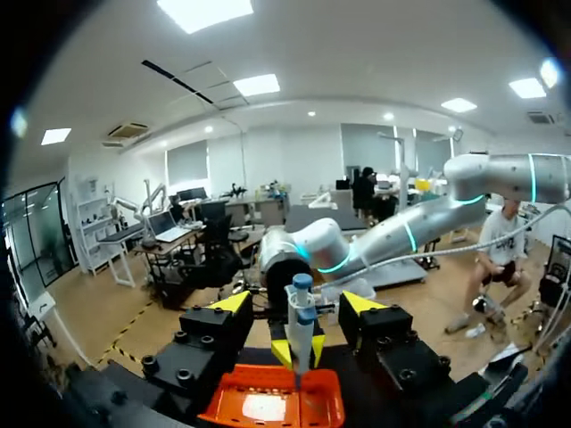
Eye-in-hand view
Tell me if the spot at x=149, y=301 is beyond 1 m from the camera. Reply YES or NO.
YES
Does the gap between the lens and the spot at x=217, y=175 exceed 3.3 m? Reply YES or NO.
YES
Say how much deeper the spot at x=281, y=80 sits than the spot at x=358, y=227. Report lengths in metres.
Relative to the camera, the spot at x=281, y=80 is deeper than the spot at x=358, y=227 by 0.68 m.
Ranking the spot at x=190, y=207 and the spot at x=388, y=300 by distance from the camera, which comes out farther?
Of the spot at x=190, y=207 and the spot at x=388, y=300, the camera is farther from the spot at x=190, y=207.
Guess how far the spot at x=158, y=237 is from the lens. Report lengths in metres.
Measured from the camera, the spot at x=158, y=237 is 1.57 m away.
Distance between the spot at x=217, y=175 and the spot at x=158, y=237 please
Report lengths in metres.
Between the spot at x=217, y=175 and the spot at x=158, y=237, the distance is 3.66 m.
